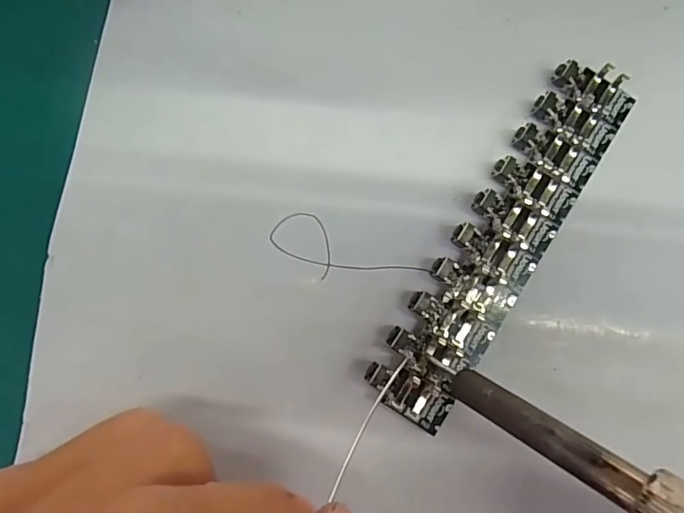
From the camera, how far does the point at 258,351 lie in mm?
145

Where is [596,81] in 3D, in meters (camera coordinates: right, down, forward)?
(0.073, -0.050, 0.147)

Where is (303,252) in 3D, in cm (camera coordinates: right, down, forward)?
(-1.1, -0.1, 14.5)

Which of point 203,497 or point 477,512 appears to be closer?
point 203,497

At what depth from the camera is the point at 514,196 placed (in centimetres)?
14.3

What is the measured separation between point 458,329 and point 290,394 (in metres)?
0.05

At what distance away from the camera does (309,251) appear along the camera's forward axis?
0.475ft

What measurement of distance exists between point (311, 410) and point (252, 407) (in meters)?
0.02

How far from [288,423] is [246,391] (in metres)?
0.01

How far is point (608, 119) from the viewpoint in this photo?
0.479 feet

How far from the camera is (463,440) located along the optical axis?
0.13 metres

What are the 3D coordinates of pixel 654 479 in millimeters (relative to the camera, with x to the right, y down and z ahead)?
(55, 39, 91)

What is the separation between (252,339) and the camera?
0.15 m

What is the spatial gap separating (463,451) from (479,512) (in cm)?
1.5

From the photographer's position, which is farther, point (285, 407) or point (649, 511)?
point (285, 407)

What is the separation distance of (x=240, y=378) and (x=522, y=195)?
3.68 inches

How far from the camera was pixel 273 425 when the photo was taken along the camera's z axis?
0.14 metres

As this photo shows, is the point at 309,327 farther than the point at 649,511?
Yes

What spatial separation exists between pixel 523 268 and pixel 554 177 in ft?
0.09

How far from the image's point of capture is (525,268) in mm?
141

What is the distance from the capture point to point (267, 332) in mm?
146
